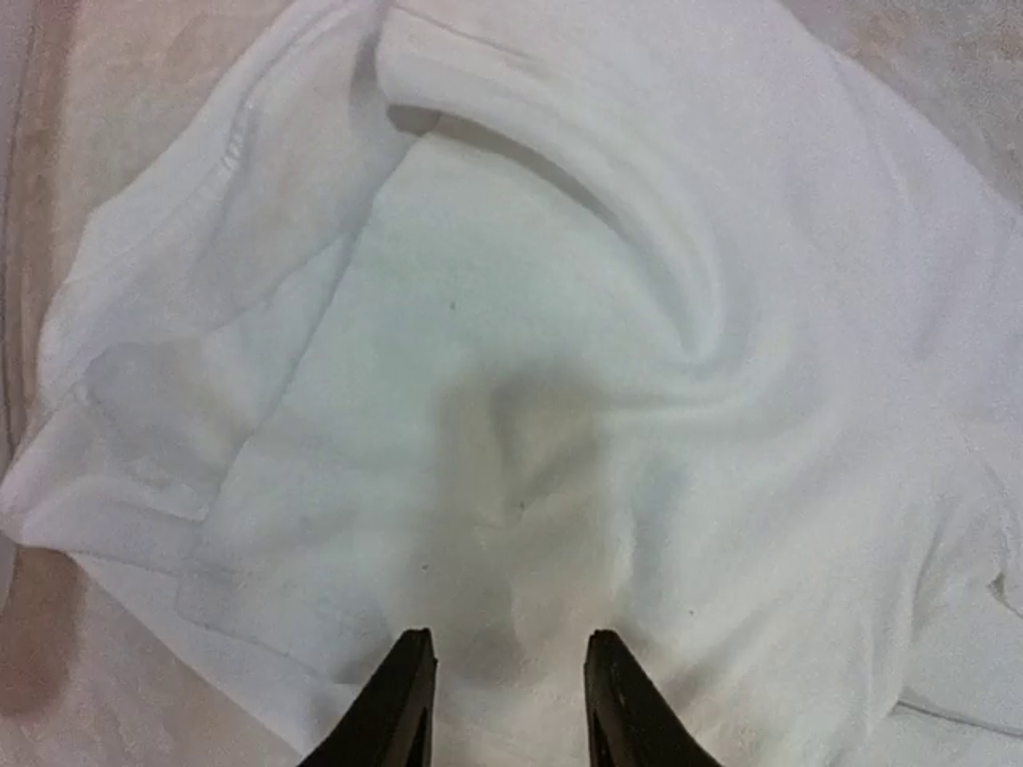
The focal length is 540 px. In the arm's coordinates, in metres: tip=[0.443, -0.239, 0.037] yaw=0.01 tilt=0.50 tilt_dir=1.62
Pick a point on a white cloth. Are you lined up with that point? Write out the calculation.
White cloth: pixel (636, 368)
Spot straight below the gripper: (512, 596)
Gap right in the image: about 0.030 m
Gap up in the image: about 0.057 m
Image right, in the arm's axes = (cos(yaw), sin(yaw)) = (cos(0.01), sin(0.01)) = (1.000, 0.010)
Image up, in the arm's axes = (-sin(yaw), cos(yaw)) = (-0.010, 1.000)
Move = gap right * image right + gap up * image up = 0.030 * (1.000, 0.010) + 0.057 * (-0.010, 1.000) = (0.029, 0.057) m
New position = tip + move = (0.443, -0.239) + (0.029, 0.057) = (0.472, -0.182) m
Distance to move = sqrt(0.029^2 + 0.057^2) = 0.064 m
Lined up (within 0.02 m)? 0.064 >= 0.02, so no
